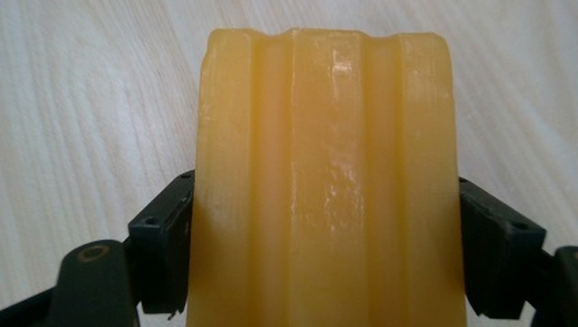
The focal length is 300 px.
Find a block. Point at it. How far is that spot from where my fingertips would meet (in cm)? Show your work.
Where the fingertips would meet: pixel (311, 180), depth: about 11.2 cm
Block: pixel (327, 169), depth: about 7.5 cm
Forward = object depth - fingertip depth = 7.5 - 11.2 = -3.7 cm
Right of the fingertips: about 0.1 cm
Down from the fingertips: about -0.5 cm
Straight-line distance = sqrt(forward^2 + right^2 + down^2) = sqrt((-3.7)^2 + 0.1^2 + (-0.5)^2) = 3.7 cm
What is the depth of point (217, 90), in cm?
7.9
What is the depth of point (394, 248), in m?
0.074
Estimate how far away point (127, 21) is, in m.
0.118
